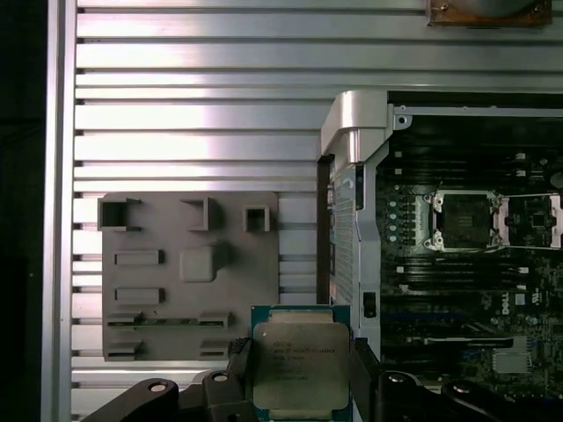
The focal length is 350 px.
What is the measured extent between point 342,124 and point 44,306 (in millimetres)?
423

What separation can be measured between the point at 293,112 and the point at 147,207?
0.22 metres

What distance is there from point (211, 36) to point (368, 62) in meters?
0.20

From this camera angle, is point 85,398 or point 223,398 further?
point 85,398

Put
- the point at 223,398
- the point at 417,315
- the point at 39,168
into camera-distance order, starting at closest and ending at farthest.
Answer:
the point at 223,398
the point at 417,315
the point at 39,168

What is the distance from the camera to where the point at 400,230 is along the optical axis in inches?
16.51

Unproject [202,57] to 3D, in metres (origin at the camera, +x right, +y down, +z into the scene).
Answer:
(-0.099, -0.203, 0.444)

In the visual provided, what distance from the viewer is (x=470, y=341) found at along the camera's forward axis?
34.9cm

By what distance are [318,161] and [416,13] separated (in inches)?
9.41

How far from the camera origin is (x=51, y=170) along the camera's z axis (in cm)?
43.7

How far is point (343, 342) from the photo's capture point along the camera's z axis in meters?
0.15

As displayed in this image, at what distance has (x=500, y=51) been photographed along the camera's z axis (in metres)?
0.45

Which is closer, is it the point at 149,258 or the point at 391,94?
the point at 391,94

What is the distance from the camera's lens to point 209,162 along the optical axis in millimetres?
442

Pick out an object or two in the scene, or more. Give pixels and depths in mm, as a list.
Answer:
- ribbed metal table [194,115]: 442 mm
- socket [462,221]: 420 mm
- cpu [299,352]: 153 mm

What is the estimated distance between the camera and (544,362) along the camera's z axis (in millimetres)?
418

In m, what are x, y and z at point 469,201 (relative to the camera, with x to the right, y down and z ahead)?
(0.229, -0.017, 0.420)

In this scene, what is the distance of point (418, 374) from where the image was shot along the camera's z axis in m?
0.42
